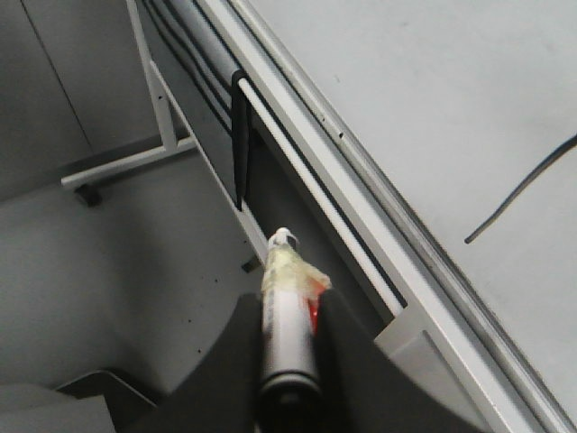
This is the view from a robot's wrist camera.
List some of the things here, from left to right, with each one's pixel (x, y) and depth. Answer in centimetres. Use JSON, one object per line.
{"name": "black cable", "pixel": [177, 37], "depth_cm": 61.3}
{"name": "black cable", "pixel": [224, 83], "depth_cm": 51.2}
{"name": "black cable", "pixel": [472, 236], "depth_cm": 23.5}

